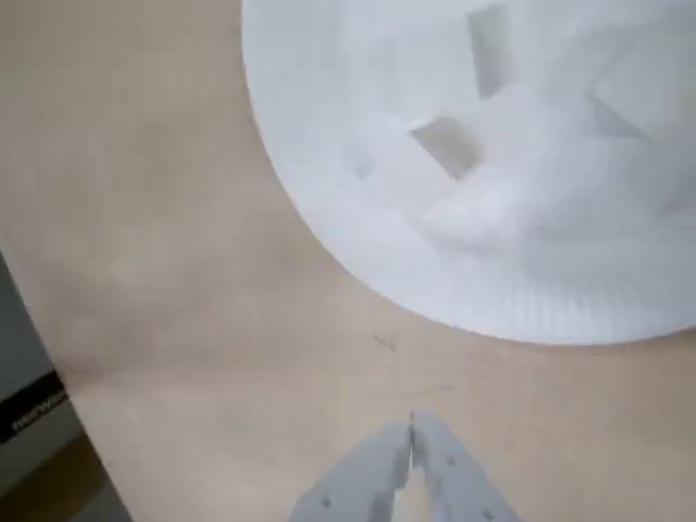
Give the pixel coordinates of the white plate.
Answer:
(326, 218)

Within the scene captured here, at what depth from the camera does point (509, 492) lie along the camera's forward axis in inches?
7.69
